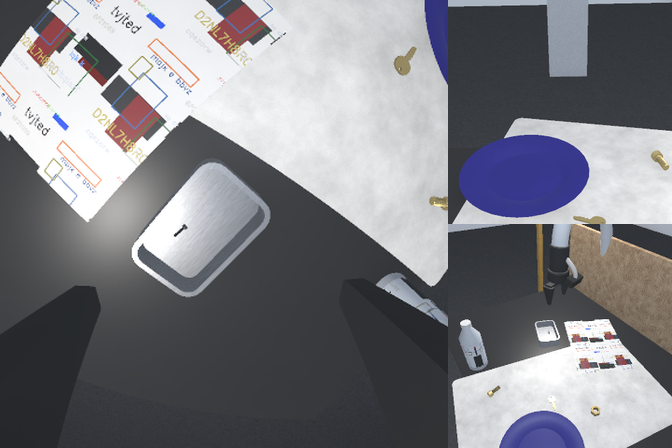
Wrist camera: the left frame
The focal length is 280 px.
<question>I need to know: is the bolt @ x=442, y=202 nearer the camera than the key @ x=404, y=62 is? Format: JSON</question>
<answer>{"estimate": false}</answer>
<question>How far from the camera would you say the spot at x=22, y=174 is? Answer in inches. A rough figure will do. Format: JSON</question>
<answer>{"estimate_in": 10}</answer>
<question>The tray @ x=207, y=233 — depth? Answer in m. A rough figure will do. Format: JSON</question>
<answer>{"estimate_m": 0.29}</answer>
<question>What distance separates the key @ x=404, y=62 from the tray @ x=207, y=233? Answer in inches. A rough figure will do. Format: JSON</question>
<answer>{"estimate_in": 12}</answer>
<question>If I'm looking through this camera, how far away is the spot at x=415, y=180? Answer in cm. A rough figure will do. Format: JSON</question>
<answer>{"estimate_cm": 29}</answer>
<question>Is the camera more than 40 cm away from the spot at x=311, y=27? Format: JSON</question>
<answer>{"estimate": false}</answer>
